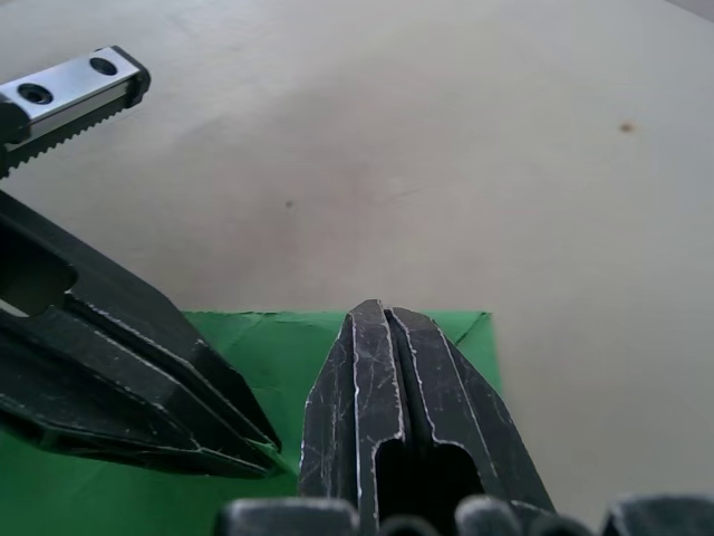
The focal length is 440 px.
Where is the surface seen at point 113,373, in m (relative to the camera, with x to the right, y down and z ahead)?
(-0.042, 0.019, 0.075)

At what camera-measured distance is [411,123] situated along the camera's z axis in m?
0.158

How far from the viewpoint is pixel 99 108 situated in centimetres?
10.9

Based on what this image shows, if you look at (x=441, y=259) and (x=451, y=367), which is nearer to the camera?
(x=451, y=367)

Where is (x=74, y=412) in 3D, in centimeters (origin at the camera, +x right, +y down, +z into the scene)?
(-4.8, 2.5, 7.3)

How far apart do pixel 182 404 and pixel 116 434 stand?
0.011m

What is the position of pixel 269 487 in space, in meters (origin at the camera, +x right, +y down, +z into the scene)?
(-0.020, 0.051, 0.098)

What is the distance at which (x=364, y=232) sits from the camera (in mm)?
134

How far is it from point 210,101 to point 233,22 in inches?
2.03

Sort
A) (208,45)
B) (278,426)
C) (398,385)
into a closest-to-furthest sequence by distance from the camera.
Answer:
(398,385) < (278,426) < (208,45)

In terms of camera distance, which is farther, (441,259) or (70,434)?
(441,259)

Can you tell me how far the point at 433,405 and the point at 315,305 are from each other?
0.065m

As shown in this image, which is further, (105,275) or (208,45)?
(208,45)

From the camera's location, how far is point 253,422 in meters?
0.092

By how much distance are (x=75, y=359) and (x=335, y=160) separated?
0.332ft

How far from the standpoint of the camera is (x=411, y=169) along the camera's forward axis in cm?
14.6

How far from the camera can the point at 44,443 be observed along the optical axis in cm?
7.4

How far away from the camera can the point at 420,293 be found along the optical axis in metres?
0.121

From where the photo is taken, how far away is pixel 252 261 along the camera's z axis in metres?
0.133

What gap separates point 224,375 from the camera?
0.295 ft

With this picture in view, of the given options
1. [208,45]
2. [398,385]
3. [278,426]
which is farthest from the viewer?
[208,45]

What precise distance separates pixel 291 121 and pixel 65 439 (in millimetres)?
123

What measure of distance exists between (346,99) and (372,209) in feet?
0.176
